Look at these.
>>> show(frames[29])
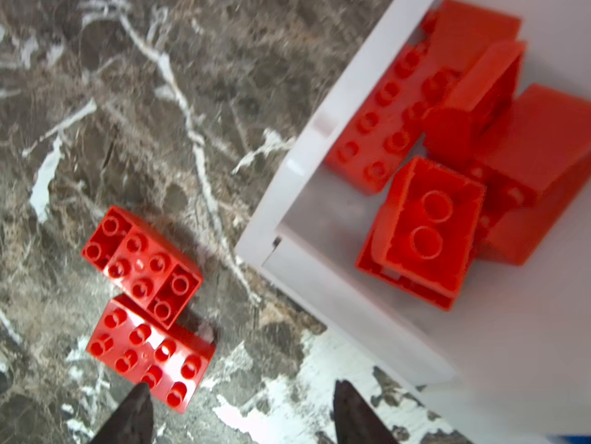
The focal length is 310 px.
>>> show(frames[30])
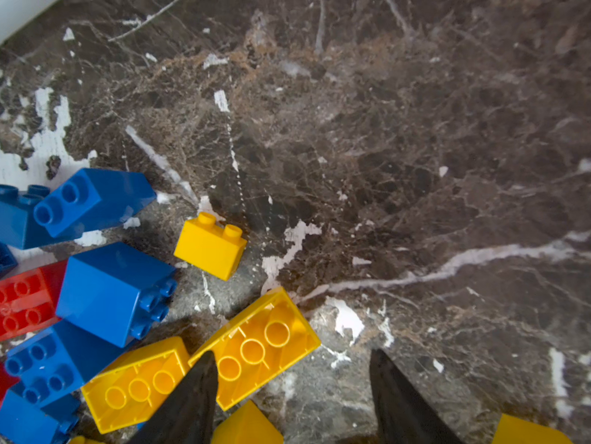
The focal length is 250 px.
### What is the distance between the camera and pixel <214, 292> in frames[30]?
15.0 cm.

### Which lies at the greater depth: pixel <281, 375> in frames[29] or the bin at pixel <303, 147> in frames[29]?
Pixel <281, 375> in frames[29].

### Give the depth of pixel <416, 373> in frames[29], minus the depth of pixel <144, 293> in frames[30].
2.5 cm.

